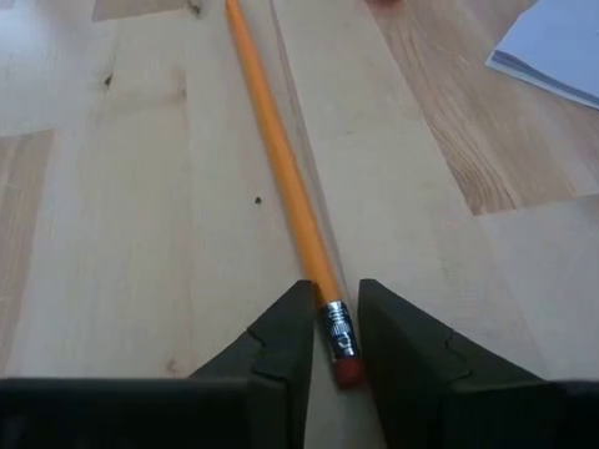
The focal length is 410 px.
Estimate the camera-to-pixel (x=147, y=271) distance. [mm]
about 119 mm
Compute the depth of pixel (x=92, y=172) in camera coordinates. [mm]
about 137 mm
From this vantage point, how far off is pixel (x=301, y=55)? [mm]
about 163 mm
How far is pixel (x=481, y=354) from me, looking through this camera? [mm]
about 67 mm
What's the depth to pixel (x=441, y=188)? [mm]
about 130 mm
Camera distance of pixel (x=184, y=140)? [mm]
about 143 mm
